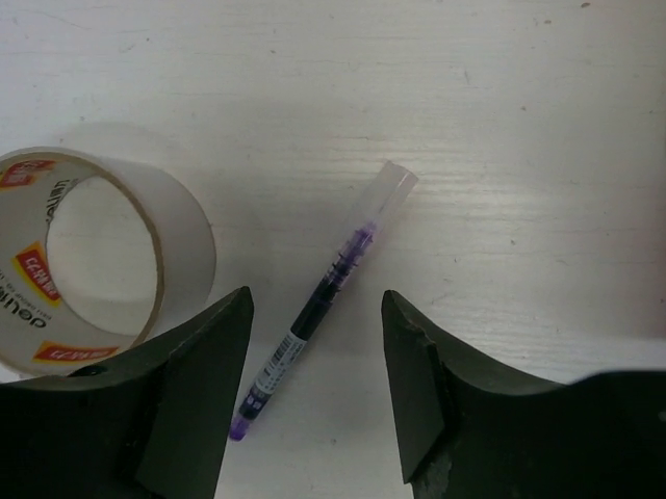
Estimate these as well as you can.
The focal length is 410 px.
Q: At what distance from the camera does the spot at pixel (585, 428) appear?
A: 3.6 cm
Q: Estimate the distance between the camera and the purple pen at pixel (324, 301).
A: 17.2 cm
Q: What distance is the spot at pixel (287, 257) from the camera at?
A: 17.8 cm
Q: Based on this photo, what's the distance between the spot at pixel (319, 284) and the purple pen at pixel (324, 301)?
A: 0.8 cm
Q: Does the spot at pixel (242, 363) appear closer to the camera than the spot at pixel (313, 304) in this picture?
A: yes
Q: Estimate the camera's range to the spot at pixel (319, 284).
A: 17.5 cm
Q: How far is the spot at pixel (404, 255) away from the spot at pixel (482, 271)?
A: 3.4 cm
